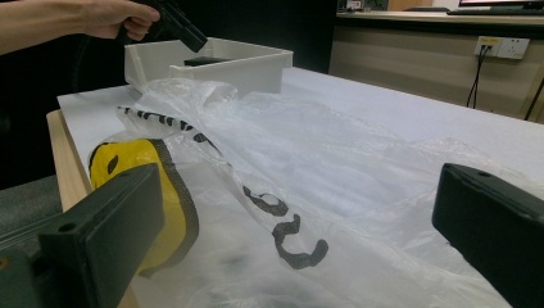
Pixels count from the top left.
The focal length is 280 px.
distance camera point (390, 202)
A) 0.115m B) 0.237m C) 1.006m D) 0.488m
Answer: B)
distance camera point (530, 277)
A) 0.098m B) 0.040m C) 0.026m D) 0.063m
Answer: D)
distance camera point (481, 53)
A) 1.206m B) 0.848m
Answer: A)
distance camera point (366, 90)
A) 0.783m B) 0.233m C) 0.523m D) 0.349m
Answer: C)
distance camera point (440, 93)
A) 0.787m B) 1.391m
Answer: B)
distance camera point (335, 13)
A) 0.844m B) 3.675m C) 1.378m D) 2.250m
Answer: C)
